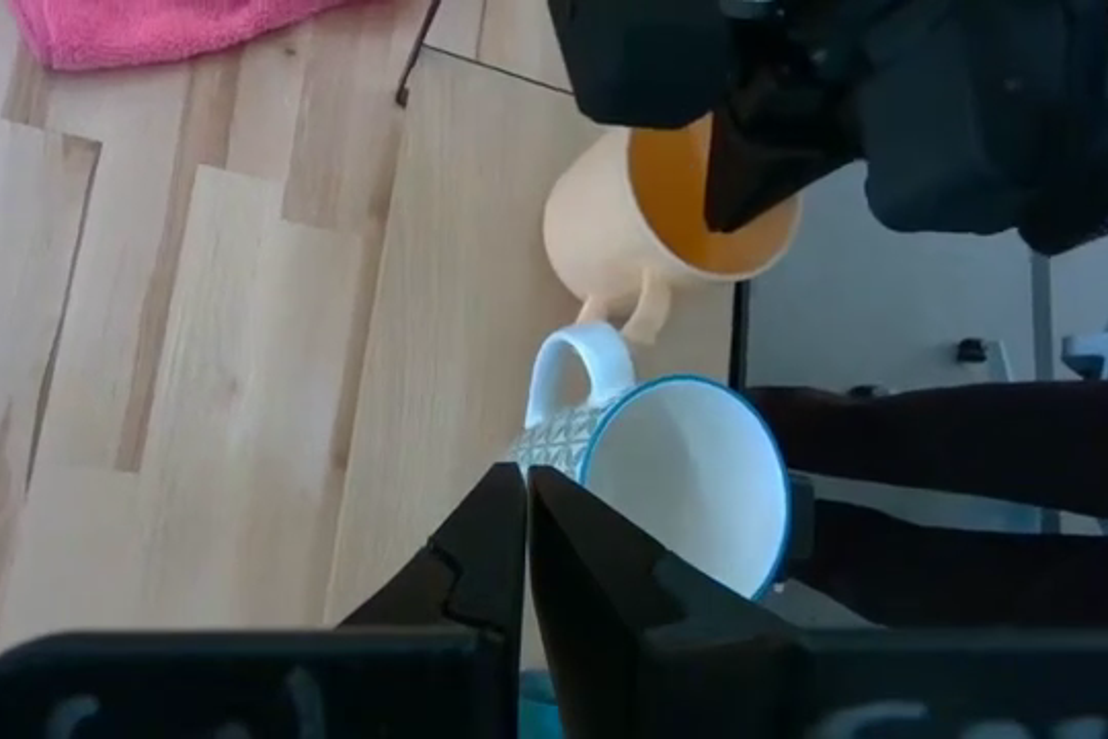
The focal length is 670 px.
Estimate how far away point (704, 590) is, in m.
0.064
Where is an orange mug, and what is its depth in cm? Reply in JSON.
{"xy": [635, 249], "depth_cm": 27.0}
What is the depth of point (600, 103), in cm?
18.7
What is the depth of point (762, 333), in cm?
140.0
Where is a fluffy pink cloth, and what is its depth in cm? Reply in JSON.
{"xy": [87, 33], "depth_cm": 31.0}
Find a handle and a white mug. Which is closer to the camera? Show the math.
Handle: at (589, 339), depth ≈ 23.6 cm
White mug: at (667, 444), depth ≈ 27.1 cm
Depths: 23.6 < 27.1
Answer: handle
